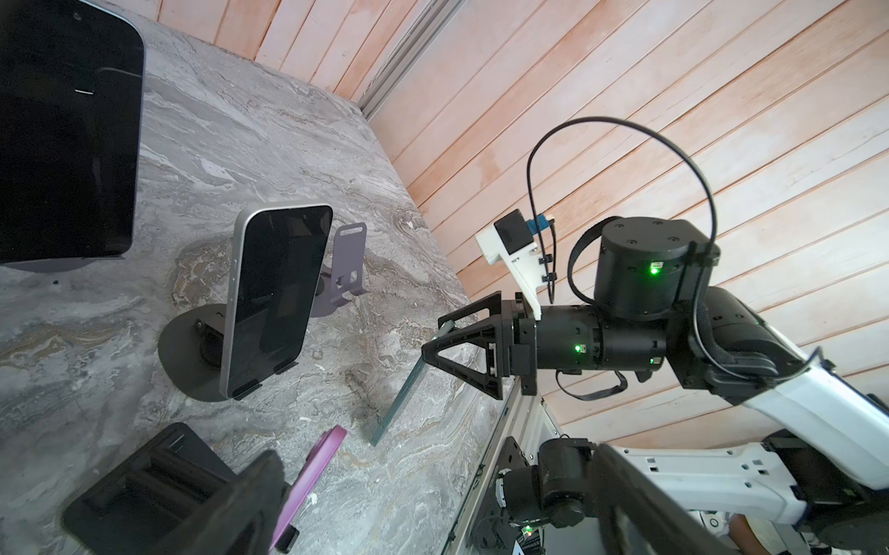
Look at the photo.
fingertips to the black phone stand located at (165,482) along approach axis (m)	0.05
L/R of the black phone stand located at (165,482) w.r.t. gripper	left
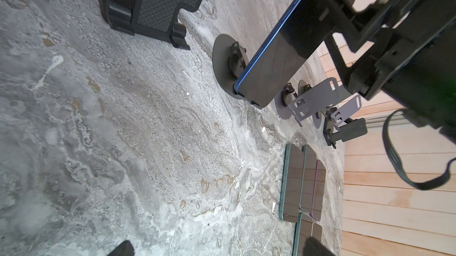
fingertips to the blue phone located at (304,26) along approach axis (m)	0.15
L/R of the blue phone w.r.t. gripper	right
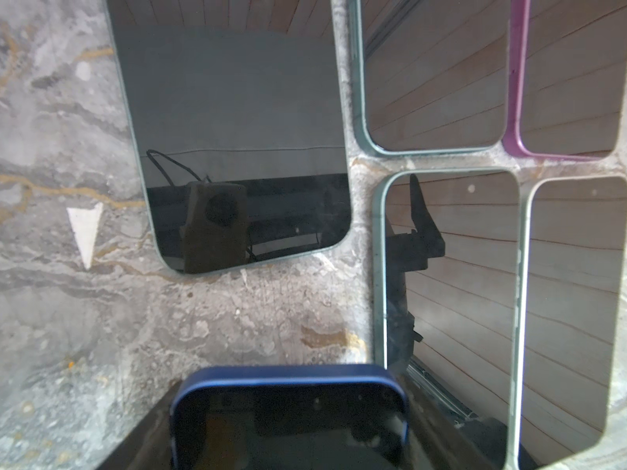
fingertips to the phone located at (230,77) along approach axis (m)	0.04
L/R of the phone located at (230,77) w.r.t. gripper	left
